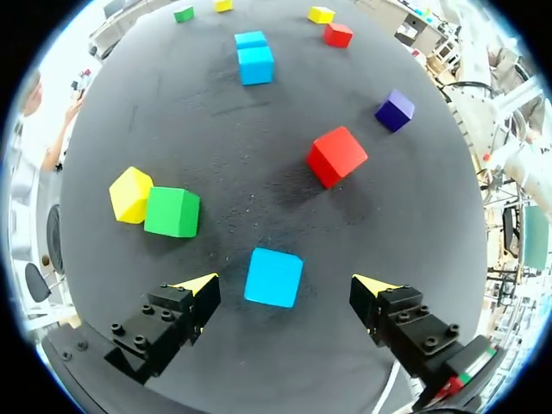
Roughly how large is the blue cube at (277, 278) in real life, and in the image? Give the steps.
Physical span ≈ 2.9 cm
Opposite edges: (248, 272), (298, 283)
Span in the image = √((298 − 248)² + (283 − 272)²) = 51 px
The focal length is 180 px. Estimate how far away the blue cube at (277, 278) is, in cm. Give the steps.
Distance = focal length × physical span ÷ span in the image = 180 × 2.9 ÷ 51 = 10.2 cm
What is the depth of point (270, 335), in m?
0.12
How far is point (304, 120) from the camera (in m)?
0.15
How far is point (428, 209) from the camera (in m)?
0.15
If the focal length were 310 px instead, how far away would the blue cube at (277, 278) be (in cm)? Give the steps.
Distance = focal length × physical span ÷ span in the image = 310 × 2.9 ÷ 51 = 17.6 cm
